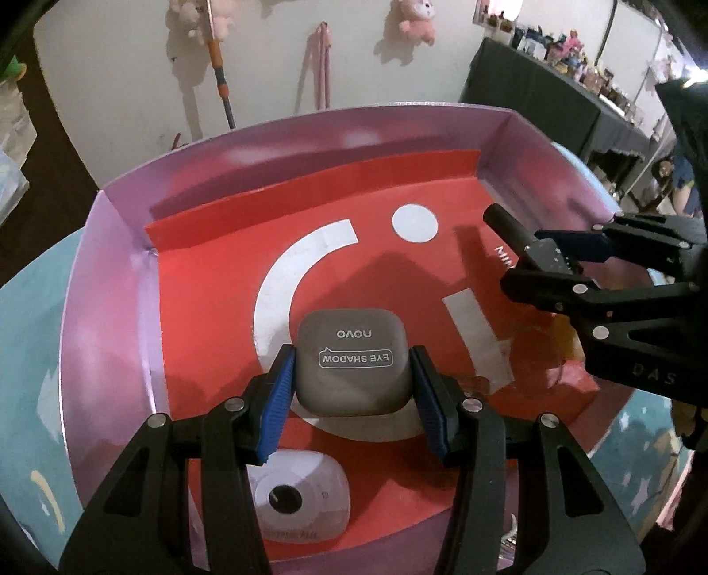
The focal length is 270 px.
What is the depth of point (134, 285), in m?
0.14
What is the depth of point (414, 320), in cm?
15.1
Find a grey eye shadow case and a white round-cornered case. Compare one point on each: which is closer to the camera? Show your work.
Grey eye shadow case: at (352, 360), depth ~ 10.5 cm
White round-cornered case: at (296, 500), depth ~ 8.0 cm
Compare the depths: 8.0 < 10.5
Closer: white round-cornered case
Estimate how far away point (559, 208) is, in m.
0.16
